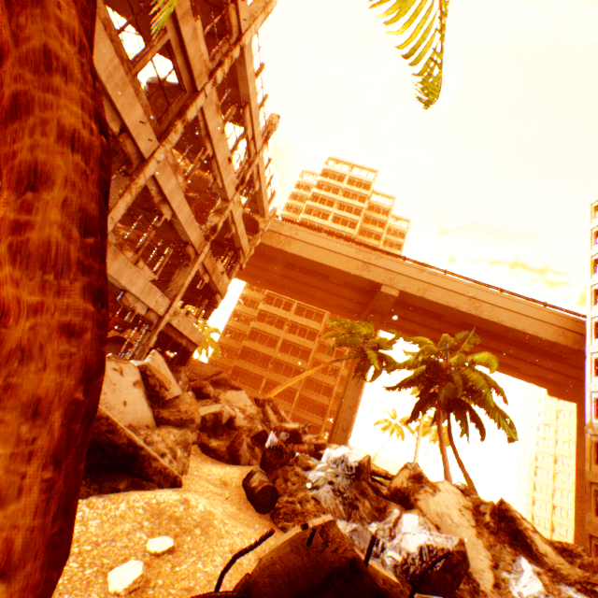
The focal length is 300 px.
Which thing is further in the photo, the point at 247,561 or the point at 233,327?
the point at 233,327

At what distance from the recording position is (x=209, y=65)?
9.41 metres

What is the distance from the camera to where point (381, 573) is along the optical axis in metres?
2.38

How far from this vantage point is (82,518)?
124 inches

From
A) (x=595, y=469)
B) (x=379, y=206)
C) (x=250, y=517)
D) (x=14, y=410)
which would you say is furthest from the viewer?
(x=379, y=206)

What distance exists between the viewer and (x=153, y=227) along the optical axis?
973 cm

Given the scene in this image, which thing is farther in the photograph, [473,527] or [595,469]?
[595,469]

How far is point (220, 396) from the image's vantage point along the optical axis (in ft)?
41.5

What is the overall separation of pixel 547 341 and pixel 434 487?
87.3 feet

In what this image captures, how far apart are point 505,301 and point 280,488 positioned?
2847 centimetres

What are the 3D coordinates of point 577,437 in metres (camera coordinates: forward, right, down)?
(30.56, 28.51, 14.18)

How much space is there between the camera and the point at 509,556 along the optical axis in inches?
245

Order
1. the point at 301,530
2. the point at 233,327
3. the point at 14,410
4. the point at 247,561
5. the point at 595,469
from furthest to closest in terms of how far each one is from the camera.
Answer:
the point at 233,327 > the point at 595,469 > the point at 247,561 > the point at 301,530 > the point at 14,410

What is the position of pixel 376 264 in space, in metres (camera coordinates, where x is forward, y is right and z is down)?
(28.45, 7.34, -3.25)

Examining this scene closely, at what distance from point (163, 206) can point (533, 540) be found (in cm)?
1297

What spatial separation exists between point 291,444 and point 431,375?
1570 cm

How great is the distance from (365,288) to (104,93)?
26.2 metres

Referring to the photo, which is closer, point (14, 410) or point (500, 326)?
point (14, 410)

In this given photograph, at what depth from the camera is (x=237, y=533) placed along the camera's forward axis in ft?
12.8

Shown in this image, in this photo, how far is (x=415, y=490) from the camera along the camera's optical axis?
7.49 meters

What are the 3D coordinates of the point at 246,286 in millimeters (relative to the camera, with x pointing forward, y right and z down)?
(52000, -9181, -2194)

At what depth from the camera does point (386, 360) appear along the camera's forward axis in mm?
22234

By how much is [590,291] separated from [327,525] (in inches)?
1294
